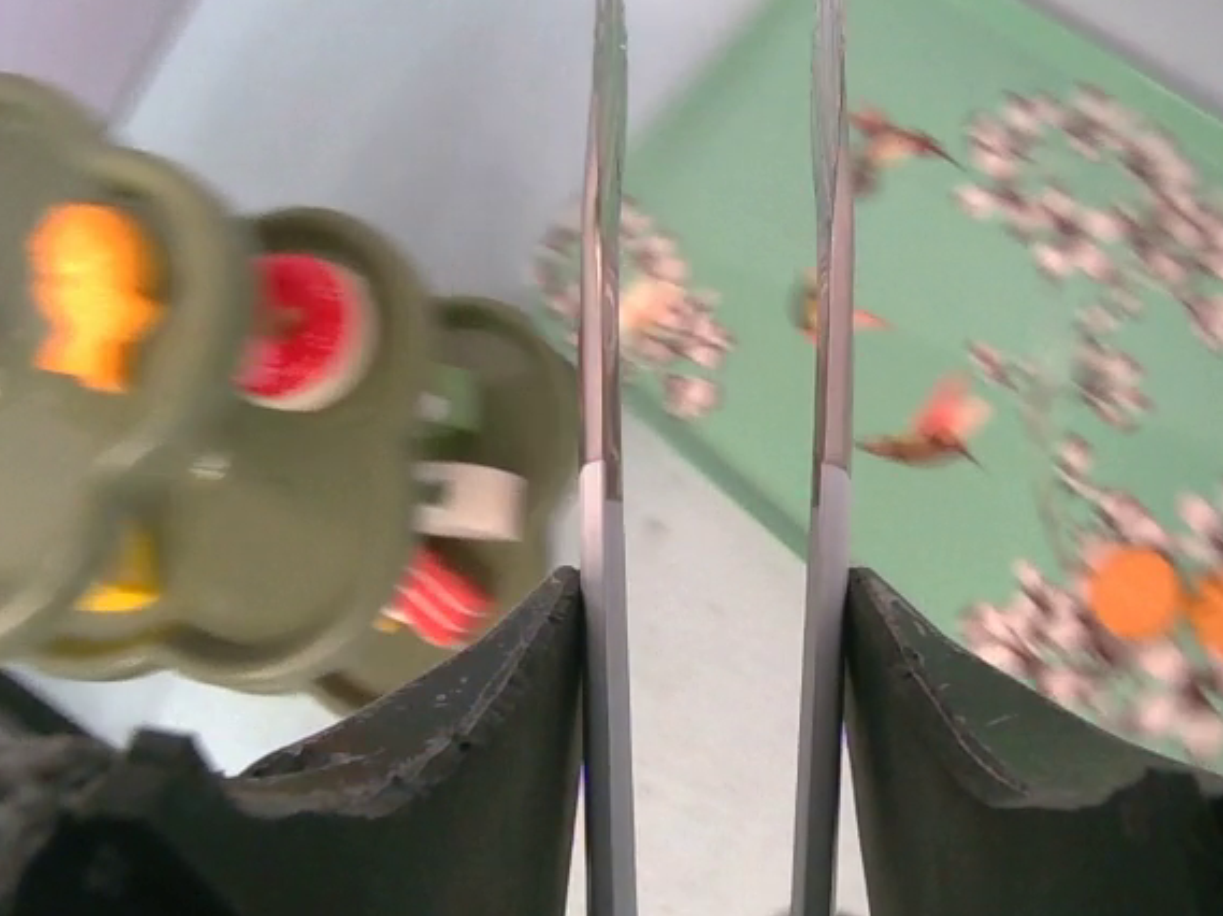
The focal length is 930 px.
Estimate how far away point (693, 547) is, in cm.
49.8
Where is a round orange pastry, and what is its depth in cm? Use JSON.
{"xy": [1135, 590], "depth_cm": 43.6}
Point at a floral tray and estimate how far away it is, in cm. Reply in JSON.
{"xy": [1206, 396], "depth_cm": 45.0}
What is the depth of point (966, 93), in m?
0.510
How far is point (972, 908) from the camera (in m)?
0.068
